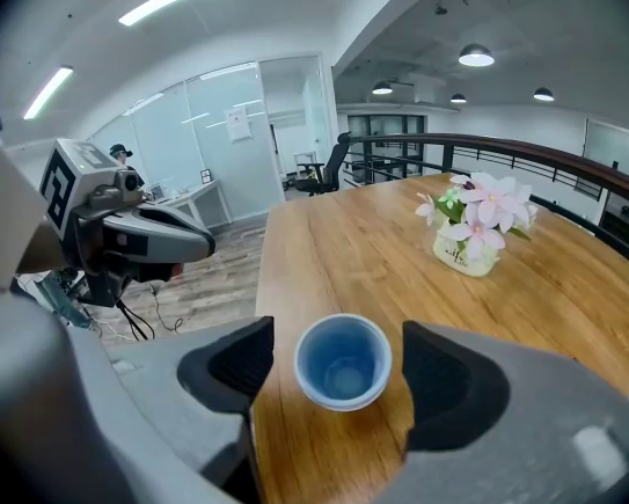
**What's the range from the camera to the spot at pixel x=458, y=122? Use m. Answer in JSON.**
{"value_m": 3.800}

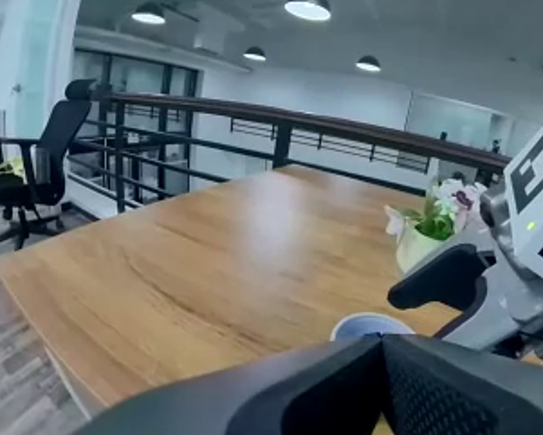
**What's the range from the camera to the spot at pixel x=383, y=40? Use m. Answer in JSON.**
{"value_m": 4.568}

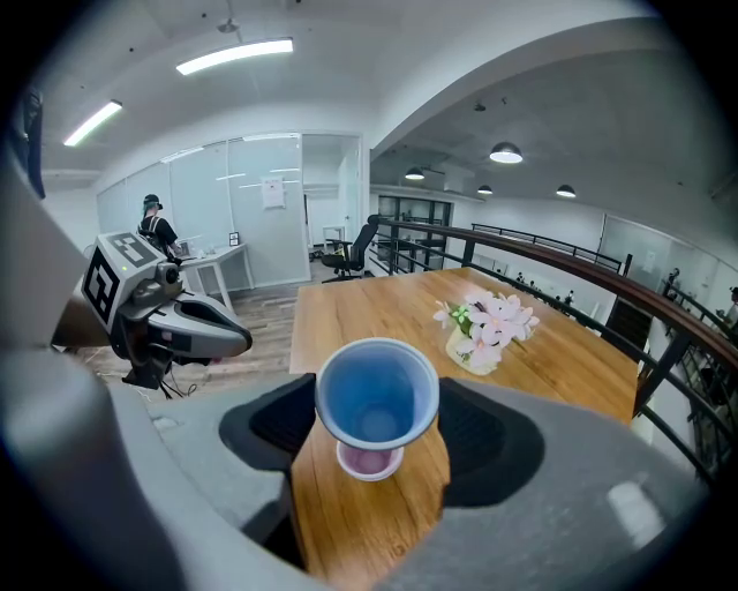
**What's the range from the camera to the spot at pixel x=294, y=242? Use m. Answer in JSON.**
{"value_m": 2.711}

